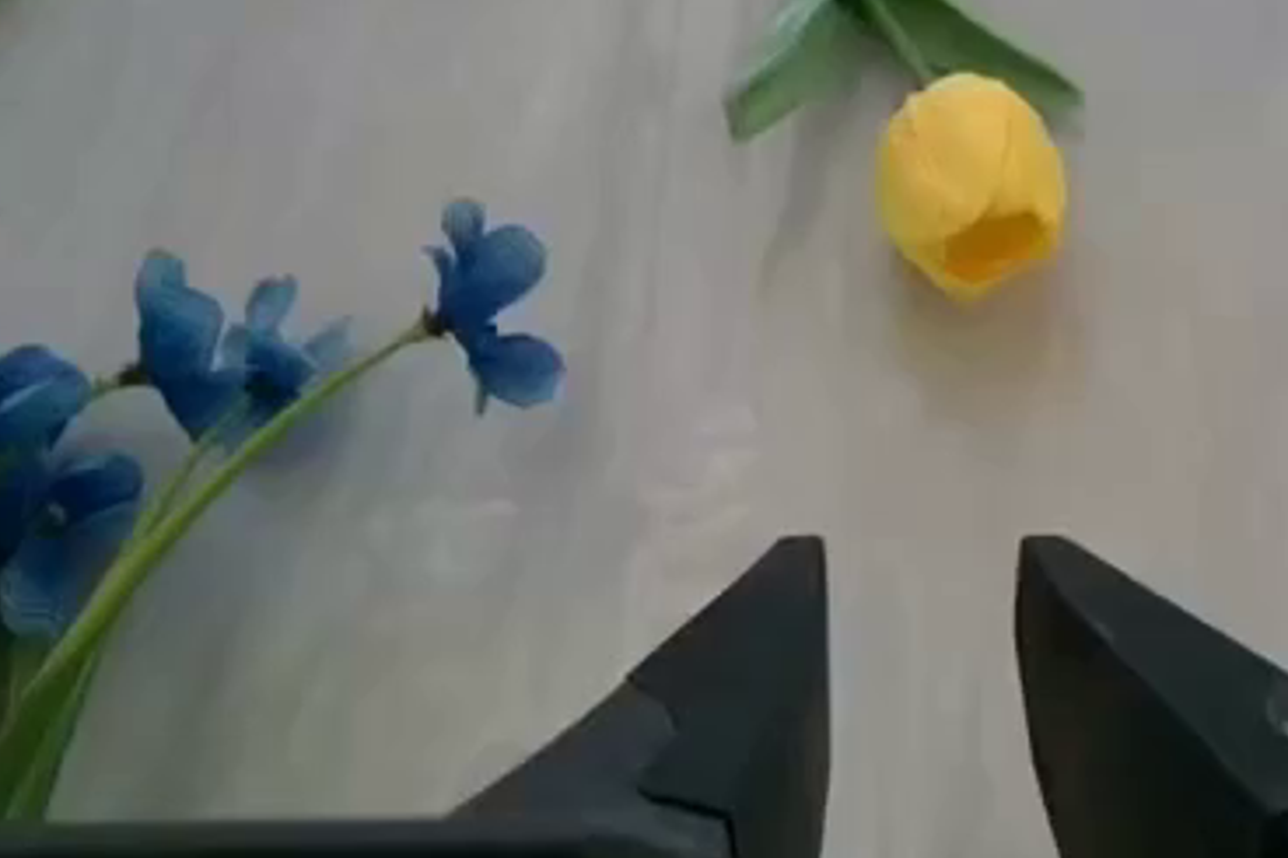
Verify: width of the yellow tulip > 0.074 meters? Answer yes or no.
no
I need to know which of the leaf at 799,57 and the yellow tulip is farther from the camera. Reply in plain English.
Of the leaf at 799,57 and the yellow tulip, the camera is farther from the leaf.
